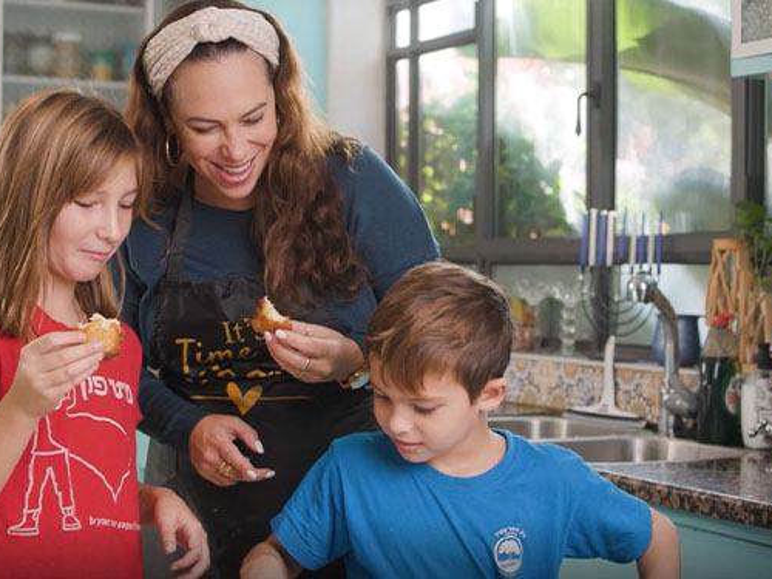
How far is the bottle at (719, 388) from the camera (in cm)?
286.7
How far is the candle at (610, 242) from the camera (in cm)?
340.4
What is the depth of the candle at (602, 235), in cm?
341.2
